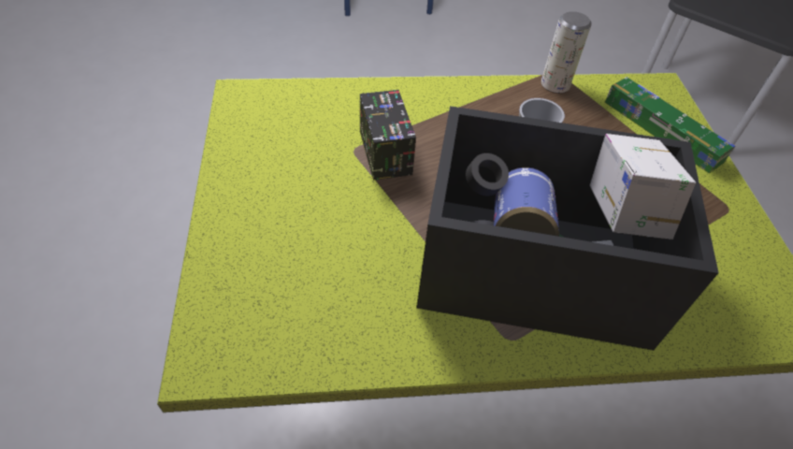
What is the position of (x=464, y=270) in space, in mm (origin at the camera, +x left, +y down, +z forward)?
(-78, 53, 660)

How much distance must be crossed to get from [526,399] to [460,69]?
143.1 centimetres

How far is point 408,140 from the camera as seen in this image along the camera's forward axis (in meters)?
0.832

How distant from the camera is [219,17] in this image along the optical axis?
2.580 m

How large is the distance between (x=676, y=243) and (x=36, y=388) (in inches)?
60.27

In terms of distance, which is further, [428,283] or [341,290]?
[341,290]

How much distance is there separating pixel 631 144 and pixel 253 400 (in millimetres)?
536

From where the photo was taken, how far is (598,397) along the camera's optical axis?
5.001ft

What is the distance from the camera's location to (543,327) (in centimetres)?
72.2

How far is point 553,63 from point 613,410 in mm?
963

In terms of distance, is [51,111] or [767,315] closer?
[767,315]

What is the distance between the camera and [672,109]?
96.1 centimetres

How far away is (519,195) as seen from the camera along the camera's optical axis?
670 millimetres

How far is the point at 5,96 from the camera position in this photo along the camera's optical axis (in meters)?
2.174

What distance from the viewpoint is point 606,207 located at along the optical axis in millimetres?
677

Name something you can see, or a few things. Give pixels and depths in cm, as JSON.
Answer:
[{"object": "box", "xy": [386, 134], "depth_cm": 83.1}]

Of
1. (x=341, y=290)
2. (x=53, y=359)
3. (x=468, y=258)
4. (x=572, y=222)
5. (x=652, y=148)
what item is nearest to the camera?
(x=468, y=258)

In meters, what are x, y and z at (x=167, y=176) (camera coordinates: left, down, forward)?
(0.775, -0.163, 1.955)
